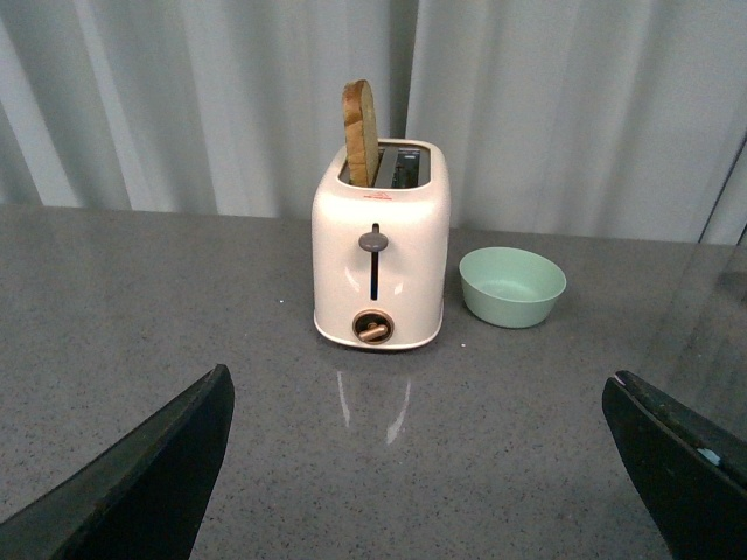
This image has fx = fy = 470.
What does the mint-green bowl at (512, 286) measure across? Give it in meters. Approximately 0.115 meters.
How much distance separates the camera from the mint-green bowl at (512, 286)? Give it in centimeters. The mint-green bowl at (512, 286) sits about 58.1 centimeters away.
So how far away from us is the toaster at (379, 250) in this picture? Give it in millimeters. I'd estimate 381 millimeters.
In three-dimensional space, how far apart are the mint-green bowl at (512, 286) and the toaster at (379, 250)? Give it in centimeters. Roughly 26.4 centimeters.
